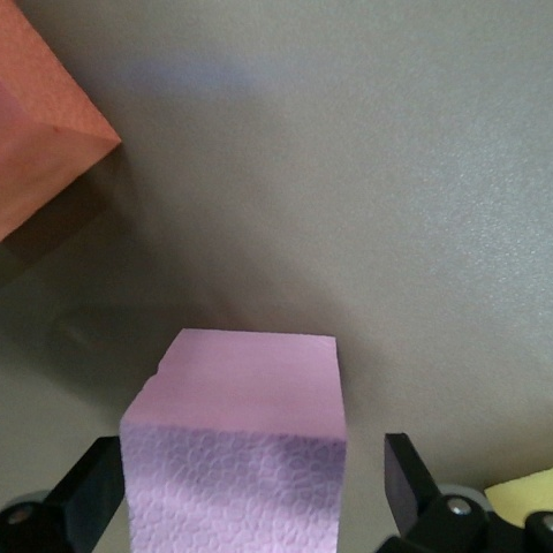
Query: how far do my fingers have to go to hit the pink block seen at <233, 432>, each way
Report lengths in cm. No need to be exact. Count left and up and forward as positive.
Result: +0, +3, -5
